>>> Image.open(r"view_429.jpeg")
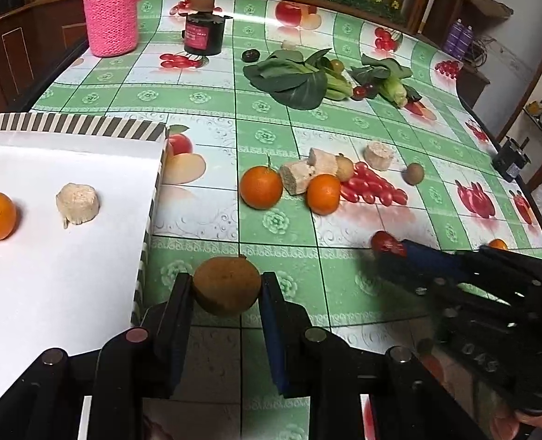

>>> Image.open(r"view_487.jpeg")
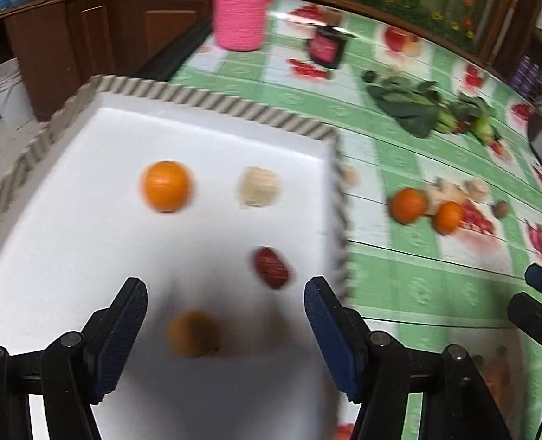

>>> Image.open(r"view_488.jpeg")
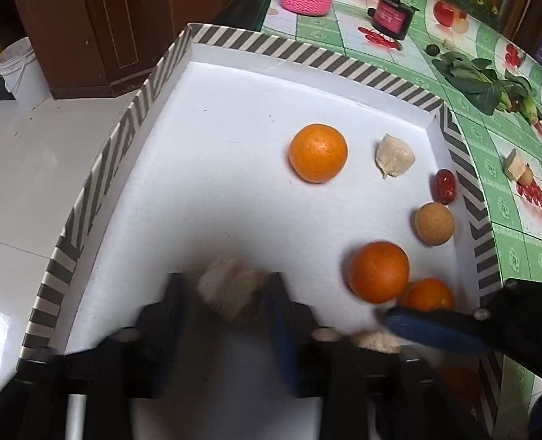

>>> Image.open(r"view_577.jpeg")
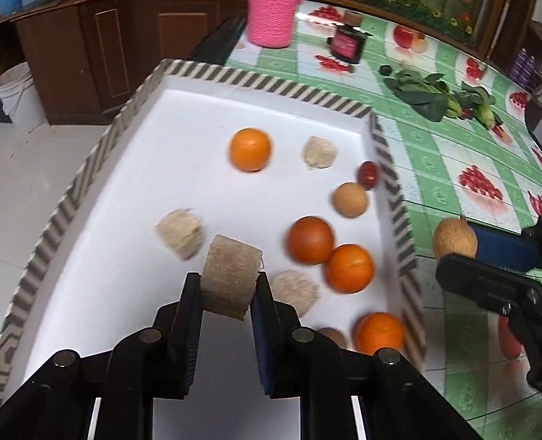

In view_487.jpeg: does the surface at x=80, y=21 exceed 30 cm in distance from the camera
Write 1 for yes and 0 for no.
1
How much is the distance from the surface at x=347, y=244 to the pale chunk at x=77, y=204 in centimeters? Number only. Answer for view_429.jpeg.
19.7
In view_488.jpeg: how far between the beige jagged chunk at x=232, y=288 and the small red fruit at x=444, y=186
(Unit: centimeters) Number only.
16.7
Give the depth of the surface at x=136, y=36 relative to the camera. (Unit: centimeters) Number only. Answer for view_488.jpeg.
103.7
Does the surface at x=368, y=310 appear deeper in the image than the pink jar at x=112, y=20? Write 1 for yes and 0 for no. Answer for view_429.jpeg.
0
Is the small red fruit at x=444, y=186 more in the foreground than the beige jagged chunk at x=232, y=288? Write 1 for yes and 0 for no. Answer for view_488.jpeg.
0
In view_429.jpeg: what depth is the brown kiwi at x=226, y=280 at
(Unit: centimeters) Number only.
10.6
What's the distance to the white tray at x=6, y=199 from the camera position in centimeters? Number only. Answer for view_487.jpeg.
12.5
